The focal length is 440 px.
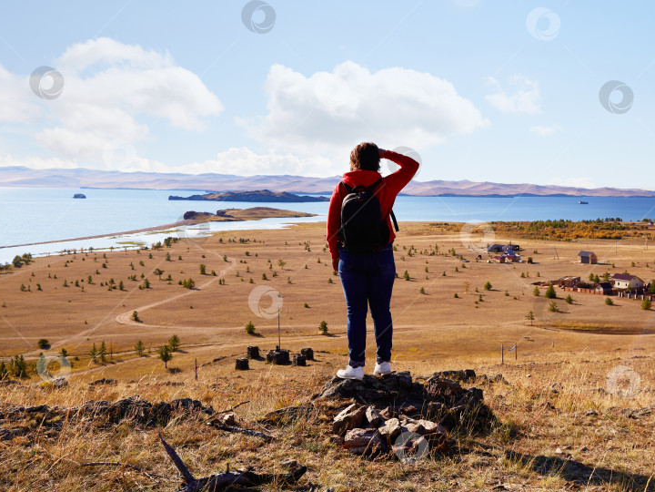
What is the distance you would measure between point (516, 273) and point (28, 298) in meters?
60.3

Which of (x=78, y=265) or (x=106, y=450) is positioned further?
(x=78, y=265)

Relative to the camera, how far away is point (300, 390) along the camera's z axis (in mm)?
6889

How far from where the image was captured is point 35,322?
37.7 metres

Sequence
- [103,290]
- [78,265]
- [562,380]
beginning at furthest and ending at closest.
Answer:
[78,265], [103,290], [562,380]

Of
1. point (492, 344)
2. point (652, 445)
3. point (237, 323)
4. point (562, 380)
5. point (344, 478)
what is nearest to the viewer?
point (344, 478)

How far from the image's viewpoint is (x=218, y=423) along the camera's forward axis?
4661 mm

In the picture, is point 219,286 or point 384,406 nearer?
point 384,406

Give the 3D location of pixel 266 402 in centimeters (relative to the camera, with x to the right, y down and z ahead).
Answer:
(-85, 216, 605)

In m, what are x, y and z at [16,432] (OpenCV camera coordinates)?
(-3.00, 1.80, 4.17)

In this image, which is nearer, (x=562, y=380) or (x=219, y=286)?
(x=562, y=380)

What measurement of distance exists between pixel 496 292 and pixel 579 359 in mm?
27389

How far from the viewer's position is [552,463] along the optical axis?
13.7ft

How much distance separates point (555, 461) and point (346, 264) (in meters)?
2.83

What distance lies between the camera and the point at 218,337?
108 feet

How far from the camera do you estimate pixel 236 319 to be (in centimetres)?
3851

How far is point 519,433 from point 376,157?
3.50m

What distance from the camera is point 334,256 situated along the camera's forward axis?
17.6ft

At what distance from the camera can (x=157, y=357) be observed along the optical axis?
2788 centimetres

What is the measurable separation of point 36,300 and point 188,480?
52910mm

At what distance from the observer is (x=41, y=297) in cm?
4778

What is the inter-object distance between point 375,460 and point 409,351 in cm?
2514

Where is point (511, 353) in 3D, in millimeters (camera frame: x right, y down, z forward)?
(11596, 6752, 27945)
